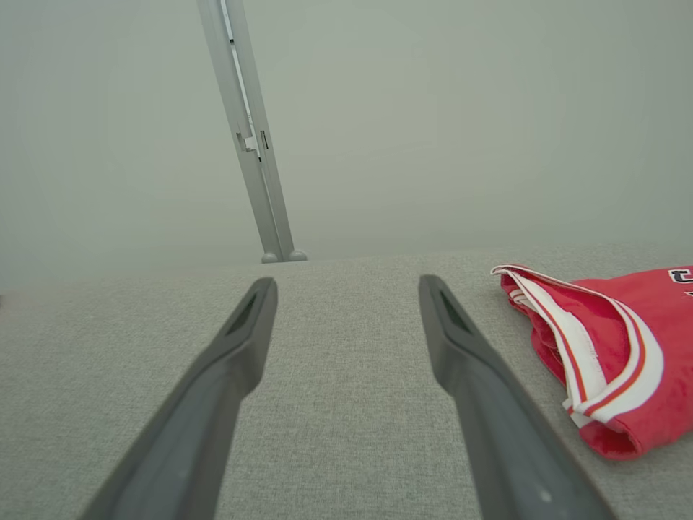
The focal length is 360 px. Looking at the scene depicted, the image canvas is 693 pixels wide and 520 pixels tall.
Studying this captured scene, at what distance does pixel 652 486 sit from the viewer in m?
0.189

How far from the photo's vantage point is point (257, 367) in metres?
0.088

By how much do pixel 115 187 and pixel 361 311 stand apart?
71.8cm

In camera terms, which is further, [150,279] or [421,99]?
[421,99]

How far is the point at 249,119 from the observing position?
688 millimetres

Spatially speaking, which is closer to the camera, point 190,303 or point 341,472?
point 341,472

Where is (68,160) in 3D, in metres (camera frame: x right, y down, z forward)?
(-0.619, -0.221, 0.758)

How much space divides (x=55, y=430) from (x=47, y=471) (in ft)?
0.123

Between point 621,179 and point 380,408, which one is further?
point 621,179

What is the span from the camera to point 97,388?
0.295 metres

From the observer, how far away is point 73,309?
43.3cm

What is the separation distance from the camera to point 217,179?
2.461 feet

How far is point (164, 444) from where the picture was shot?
0.060m

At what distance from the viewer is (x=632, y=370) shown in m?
0.216

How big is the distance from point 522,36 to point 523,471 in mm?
706

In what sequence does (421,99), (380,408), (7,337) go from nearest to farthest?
(380,408) < (7,337) < (421,99)

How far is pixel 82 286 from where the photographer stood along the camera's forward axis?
0.500m

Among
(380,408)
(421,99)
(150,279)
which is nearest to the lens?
(380,408)

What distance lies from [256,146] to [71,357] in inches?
19.73

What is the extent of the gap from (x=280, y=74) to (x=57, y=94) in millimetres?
477

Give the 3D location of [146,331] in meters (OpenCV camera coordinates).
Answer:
(-0.208, 0.075, 0.362)

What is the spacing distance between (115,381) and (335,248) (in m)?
0.543

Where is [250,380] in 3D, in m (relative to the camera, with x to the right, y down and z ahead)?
(-0.023, 0.029, 0.085)
